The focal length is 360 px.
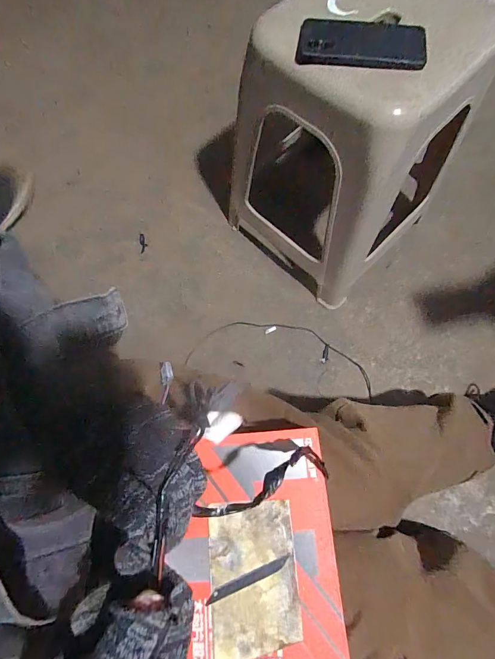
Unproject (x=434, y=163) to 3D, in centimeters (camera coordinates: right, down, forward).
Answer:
(39.7, -35.8, 75.8)

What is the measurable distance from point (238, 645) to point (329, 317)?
620mm

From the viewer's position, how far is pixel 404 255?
0.85 meters

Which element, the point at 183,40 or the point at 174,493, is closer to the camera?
the point at 174,493

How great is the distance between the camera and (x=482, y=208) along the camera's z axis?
907mm

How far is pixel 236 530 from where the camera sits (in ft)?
1.06

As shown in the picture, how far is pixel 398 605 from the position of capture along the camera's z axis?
35.7 cm

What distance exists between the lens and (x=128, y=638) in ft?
0.57

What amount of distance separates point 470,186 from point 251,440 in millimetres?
961

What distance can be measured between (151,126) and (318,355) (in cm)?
96.3

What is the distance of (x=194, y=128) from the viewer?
1.18 metres

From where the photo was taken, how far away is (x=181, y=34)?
44.86 inches

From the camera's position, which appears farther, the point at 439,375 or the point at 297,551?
the point at 439,375

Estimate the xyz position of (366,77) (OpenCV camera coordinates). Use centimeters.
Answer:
(14.7, -31.6, 43.9)

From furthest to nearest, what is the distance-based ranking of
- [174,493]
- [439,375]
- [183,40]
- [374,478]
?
[183,40] → [439,375] → [374,478] → [174,493]

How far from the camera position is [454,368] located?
2.589 ft

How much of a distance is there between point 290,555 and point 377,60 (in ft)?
1.82

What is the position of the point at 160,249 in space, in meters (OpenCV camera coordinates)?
(-0.222, -0.206, 0.894)

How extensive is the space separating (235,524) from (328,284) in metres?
0.59

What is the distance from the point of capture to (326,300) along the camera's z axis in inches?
32.03

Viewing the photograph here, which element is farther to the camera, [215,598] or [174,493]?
[215,598]

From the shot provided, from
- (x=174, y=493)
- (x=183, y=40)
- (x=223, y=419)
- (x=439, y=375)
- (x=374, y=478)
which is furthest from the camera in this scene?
(x=183, y=40)

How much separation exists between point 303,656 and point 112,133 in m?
1.39
